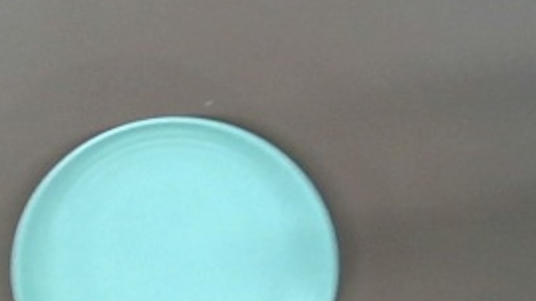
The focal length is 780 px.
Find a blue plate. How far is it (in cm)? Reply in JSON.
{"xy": [175, 251], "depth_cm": 48.9}
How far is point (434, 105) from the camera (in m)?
0.47
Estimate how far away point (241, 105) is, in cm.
47.0
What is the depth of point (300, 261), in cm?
48.5
